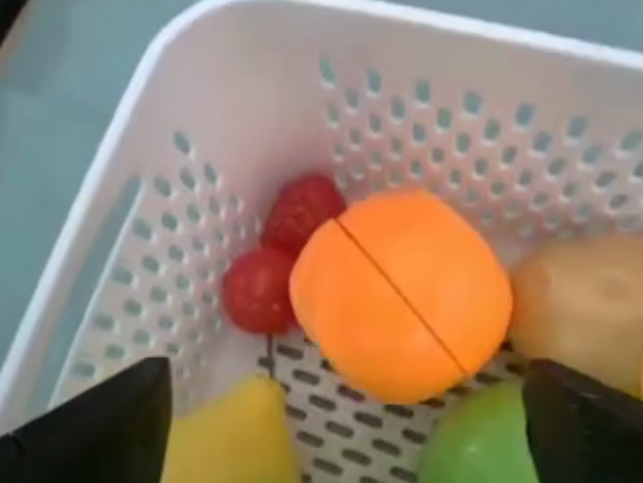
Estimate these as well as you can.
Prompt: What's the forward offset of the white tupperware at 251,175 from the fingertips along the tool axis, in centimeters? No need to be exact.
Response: About 8 centimeters

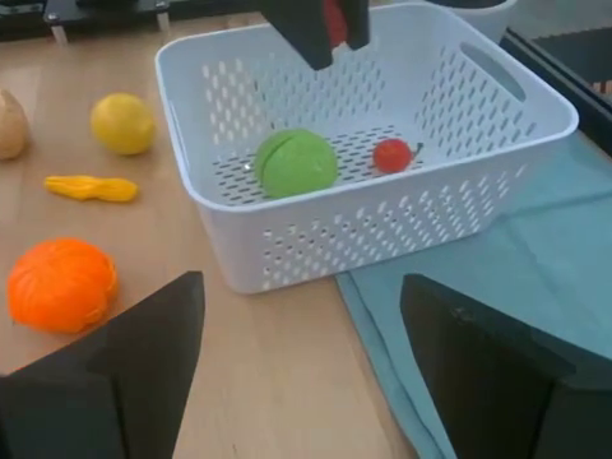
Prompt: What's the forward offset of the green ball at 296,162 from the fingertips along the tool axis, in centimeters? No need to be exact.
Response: About 15 centimeters

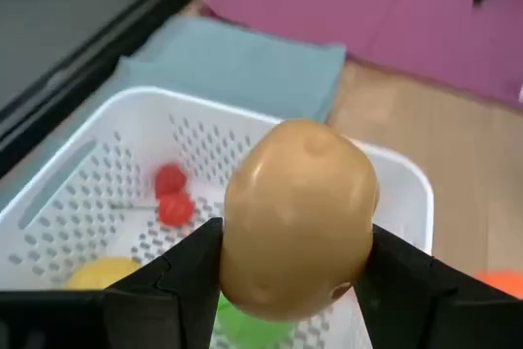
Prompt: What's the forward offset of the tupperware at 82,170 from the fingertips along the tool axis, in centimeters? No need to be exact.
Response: About 8 centimeters

